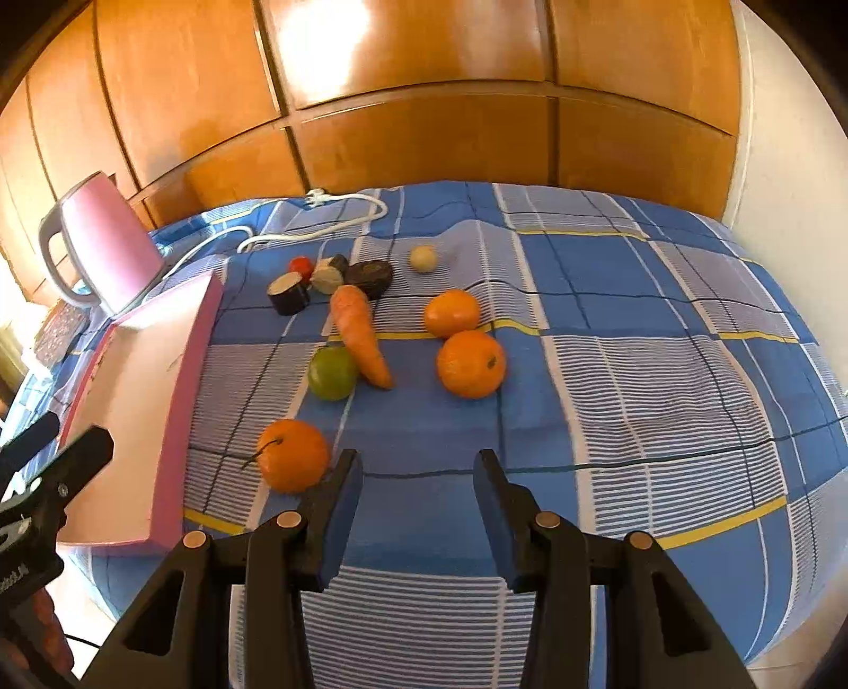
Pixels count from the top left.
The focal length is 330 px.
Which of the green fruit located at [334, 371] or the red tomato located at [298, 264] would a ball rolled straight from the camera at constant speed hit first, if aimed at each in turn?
The green fruit
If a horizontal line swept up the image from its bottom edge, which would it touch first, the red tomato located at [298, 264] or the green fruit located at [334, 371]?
The green fruit
